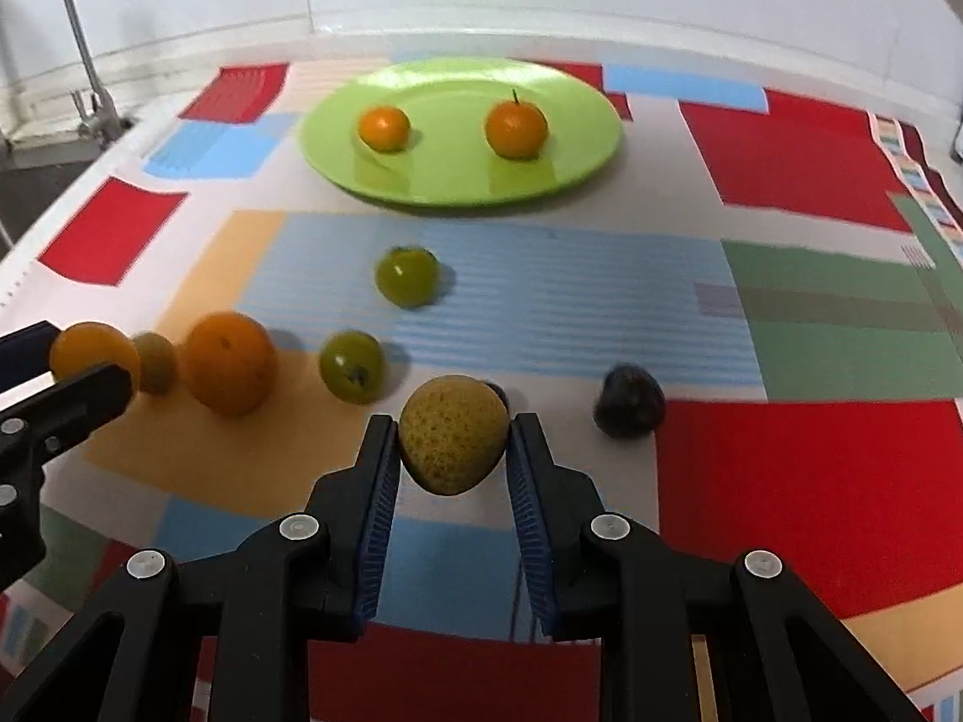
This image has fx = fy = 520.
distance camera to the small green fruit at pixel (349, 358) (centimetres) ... 19.1
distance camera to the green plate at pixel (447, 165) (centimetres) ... 32.0
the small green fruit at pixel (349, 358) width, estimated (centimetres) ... 2.6
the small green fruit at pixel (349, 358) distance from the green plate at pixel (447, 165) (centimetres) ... 16.9
